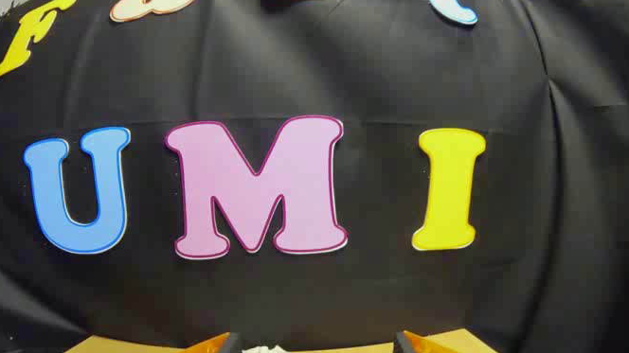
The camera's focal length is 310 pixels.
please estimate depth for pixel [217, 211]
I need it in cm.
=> 63.3 cm
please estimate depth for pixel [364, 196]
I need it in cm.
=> 65.9 cm
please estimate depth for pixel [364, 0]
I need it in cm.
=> 66.2 cm
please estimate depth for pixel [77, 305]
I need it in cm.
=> 61.9 cm
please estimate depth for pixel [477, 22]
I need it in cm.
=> 70.7 cm
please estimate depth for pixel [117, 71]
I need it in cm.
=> 58.5 cm
